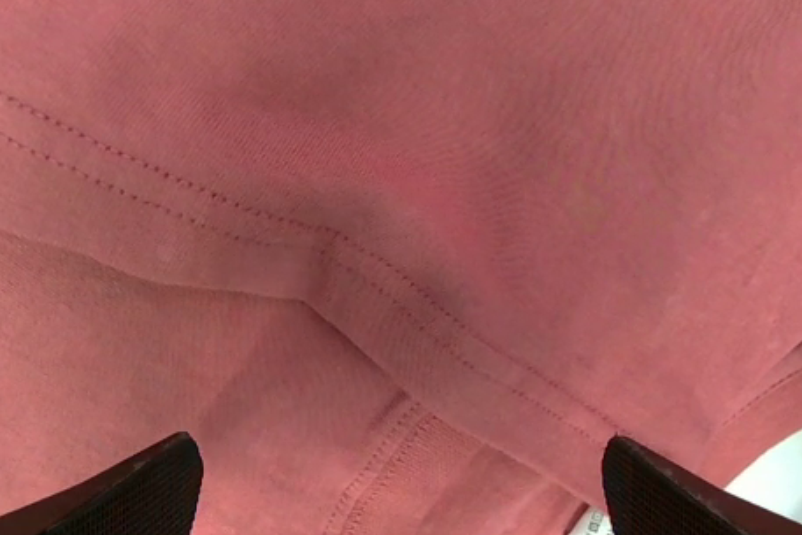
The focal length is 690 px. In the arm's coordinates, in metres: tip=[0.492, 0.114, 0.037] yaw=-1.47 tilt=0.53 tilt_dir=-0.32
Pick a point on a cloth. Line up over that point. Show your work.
Cloth: at (404, 223)
Going straight down, the gripper lands at: (381, 412)
Gap right in the image: about 0.005 m
Gap up in the image: about 0.046 m
Image right, in the arm's axes = (cos(yaw), sin(yaw)) = (cos(-1.47), sin(-1.47)) = (0.101, -0.995)
Image up, in the arm's axes = (-sin(yaw), cos(yaw)) = (0.995, 0.101)
Move = gap right * image right + gap up * image up = 0.005 * (0.101, -0.995) + 0.046 * (0.995, 0.101) = (0.046, 0.000) m
Target = tip + move = (0.492, 0.114) + (0.046, 0.000) = (0.538, 0.114) m
Distance to move = sqrt(0.046^2 + 0.000^2) = 0.046 m
Lined up already (within 0.02 m)? 0.046 >= 0.02, so no
